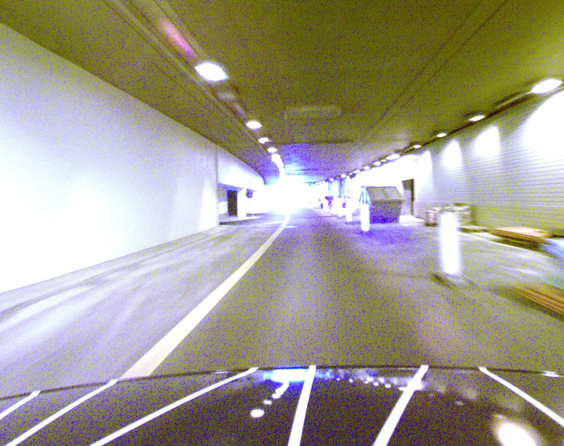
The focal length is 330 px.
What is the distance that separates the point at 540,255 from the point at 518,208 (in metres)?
2.90

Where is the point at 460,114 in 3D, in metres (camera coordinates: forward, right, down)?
(10.90, 6.32, -3.84)

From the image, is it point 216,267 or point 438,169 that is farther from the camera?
point 438,169

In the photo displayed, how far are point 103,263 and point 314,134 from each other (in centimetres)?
949

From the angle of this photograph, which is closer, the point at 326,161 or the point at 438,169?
the point at 438,169

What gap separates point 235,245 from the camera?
12251 mm

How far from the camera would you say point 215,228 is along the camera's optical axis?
17.4m

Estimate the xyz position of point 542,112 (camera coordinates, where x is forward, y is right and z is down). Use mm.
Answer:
(8837, 7640, -3229)

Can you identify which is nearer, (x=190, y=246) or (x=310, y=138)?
(x=190, y=246)

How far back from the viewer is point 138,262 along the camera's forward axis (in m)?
9.04

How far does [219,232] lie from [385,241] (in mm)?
8048

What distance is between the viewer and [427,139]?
1606cm

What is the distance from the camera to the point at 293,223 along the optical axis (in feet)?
67.4

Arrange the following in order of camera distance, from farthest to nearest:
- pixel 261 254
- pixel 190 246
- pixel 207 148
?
pixel 207 148 → pixel 190 246 → pixel 261 254

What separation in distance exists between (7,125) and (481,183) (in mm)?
14158

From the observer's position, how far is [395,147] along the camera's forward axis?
1921cm

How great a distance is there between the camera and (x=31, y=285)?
6.39m

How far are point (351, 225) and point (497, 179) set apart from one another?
766cm

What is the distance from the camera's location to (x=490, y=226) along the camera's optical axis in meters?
11.8

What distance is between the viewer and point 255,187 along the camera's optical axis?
107 ft

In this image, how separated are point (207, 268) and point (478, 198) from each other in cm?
1093

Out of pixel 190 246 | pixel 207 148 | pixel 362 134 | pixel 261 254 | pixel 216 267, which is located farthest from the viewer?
pixel 207 148

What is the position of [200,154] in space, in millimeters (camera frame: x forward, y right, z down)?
(14945, -3555, -3061)
